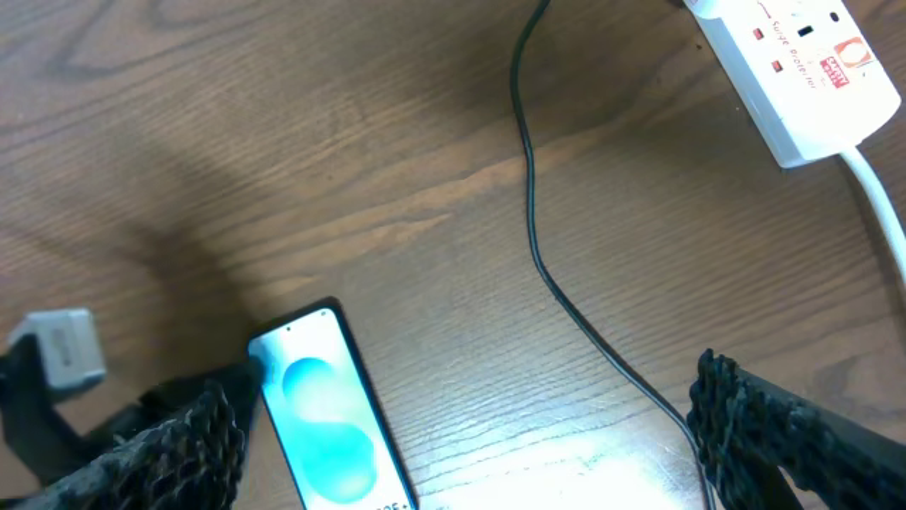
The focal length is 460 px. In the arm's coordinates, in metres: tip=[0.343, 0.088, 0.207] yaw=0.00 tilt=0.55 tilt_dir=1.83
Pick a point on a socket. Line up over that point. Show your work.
Socket: at (793, 64)
Where the gripper would land: (499, 338)
Offset right in the picture ≈ 0.171 m
Offset up in the picture ≈ 0.161 m
Picture right, in the arm's axes = (cos(yaw), sin(yaw)) = (cos(0.00), sin(0.00)) = (1.000, 0.000)
Picture up, in the arm's axes = (-sin(yaw), cos(yaw)) = (0.000, 1.000)
Move = offset right × picture right + offset up × picture up = 0.171 × (1.000, 0.000) + 0.161 × (0.000, 1.000) = (0.171, 0.161) m
Goal = tip + move = (0.343, 0.088) + (0.171, 0.161) = (0.514, 0.249) m
Length of the move = √(0.171² + 0.161²) = 0.235 m
Lined up before moving (within 0.02 m)? 0.235 ≥ 0.02, so no
